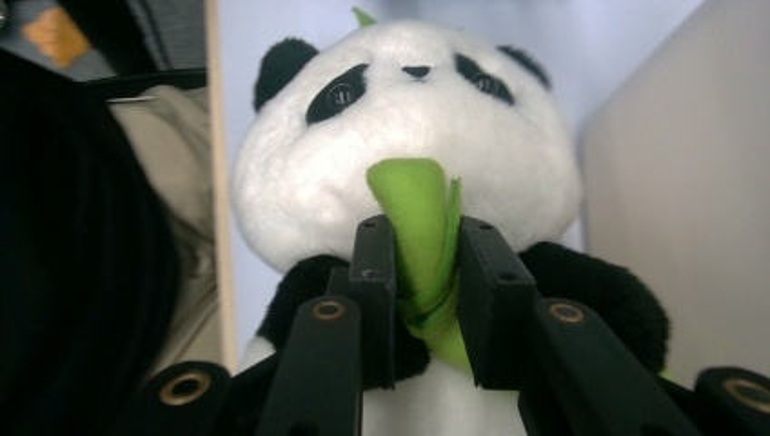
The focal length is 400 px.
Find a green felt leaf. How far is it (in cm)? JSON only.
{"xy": [413, 195], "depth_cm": 9.8}
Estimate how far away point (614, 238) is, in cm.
18.5
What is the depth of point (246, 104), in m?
0.241
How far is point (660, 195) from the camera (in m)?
0.152
